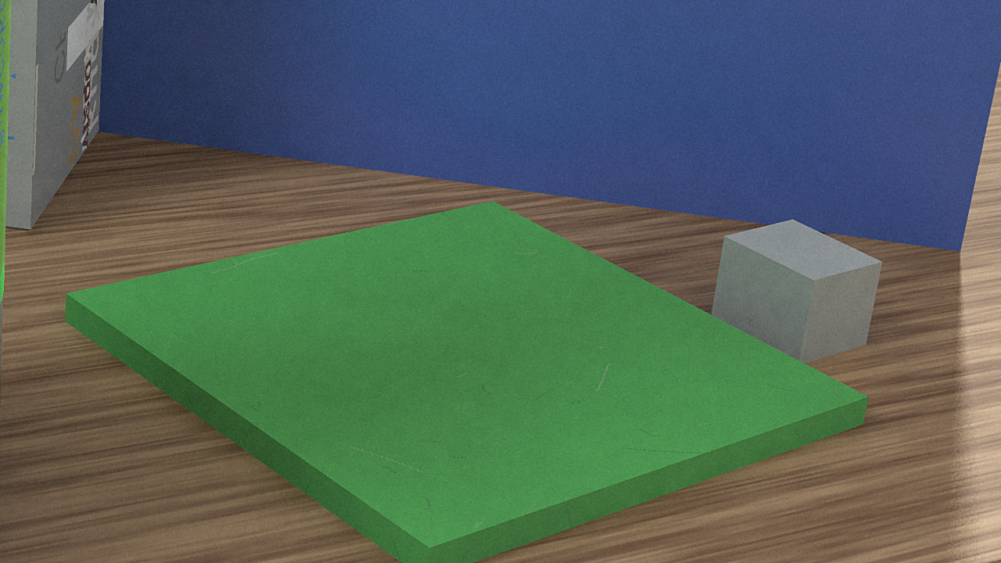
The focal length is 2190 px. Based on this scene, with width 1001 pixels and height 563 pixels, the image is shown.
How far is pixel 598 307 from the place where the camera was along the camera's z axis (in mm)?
423

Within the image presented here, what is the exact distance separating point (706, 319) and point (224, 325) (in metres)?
0.09

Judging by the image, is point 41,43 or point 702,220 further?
point 702,220

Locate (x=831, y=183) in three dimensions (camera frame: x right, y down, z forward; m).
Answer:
(0.073, -0.022, 0.485)

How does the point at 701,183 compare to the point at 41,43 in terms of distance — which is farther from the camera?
the point at 701,183

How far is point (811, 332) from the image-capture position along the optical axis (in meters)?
0.42

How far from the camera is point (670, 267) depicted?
461 mm

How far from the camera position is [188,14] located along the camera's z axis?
0.48 meters

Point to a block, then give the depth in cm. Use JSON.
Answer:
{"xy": [796, 289], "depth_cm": 42.0}

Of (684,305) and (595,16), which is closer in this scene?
(684,305)

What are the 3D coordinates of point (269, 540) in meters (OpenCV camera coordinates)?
(-0.036, 0.040, 0.341)

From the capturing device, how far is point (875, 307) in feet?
1.49

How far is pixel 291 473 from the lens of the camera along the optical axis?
357mm

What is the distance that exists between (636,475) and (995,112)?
26.1 centimetres

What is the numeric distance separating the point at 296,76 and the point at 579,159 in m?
0.07

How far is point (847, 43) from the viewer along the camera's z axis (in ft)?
1.55

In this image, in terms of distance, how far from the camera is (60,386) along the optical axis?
1.247 ft

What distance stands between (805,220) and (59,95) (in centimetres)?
16.5
